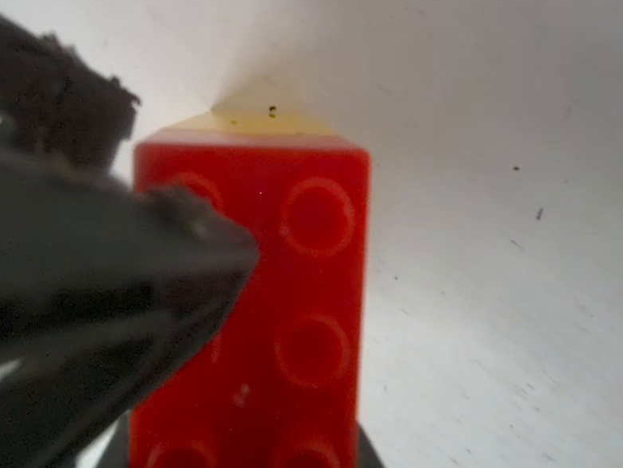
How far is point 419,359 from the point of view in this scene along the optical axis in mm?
184

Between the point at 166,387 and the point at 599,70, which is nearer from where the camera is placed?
the point at 166,387

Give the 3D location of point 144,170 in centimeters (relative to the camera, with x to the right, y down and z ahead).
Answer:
(-2.2, -0.8, 6.8)

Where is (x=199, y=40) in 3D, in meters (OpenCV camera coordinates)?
(-0.033, -0.053, 0.150)

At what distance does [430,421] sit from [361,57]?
0.110m

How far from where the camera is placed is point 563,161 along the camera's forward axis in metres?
0.173

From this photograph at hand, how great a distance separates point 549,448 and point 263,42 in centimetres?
15.1

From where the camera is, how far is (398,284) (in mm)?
177

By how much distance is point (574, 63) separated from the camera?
0.167 m

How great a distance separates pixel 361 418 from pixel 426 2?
0.403ft

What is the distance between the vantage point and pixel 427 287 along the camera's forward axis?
0.586 ft

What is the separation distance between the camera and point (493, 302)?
18.2 cm

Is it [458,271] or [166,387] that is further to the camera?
[458,271]

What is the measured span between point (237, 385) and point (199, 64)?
0.336ft

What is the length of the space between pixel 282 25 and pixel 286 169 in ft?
0.312

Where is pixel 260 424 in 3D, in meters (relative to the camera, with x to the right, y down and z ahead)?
(-0.008, 0.024, 0.078)

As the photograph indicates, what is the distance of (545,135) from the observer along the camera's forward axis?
0.171 meters

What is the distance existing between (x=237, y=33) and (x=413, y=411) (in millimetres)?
125

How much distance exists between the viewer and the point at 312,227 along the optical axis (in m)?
0.073

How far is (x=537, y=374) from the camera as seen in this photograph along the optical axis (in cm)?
18.9
